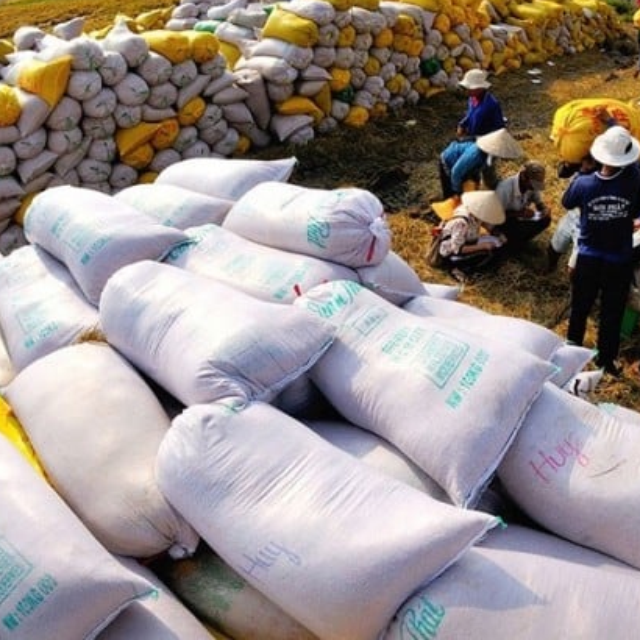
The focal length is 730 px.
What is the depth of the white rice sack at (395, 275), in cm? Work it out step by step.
Endpoints: (388, 251), (415, 297)
Physical span: about 24.0 cm
Apparent span = sqrt((415 - 388)^2 + (297 - 251)^2) = 53 px
Depth = focal length * physical span / apparent span = 730 * 24.0 / 53 = 330.6 cm
